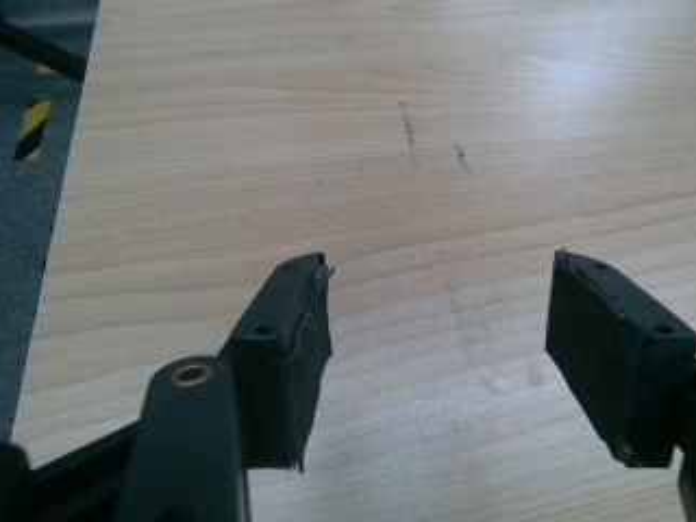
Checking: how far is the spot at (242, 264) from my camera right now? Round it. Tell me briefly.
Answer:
Roughly 19 centimetres from the viewpoint.
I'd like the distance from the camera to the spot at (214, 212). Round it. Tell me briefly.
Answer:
20 centimetres or so.
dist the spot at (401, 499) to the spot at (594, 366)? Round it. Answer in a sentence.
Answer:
That's roughly 8 centimetres.
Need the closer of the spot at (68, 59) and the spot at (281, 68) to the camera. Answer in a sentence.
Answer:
The spot at (281, 68) is nearer the lens.
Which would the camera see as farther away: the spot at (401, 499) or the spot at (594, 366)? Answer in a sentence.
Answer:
My answer is the spot at (401, 499).
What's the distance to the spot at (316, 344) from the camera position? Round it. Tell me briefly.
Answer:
Maybe 9 centimetres.
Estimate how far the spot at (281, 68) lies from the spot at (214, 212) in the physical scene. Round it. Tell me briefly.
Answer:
9 centimetres or so.
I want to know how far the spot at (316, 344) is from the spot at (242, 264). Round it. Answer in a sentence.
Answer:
It comes to 10 centimetres.
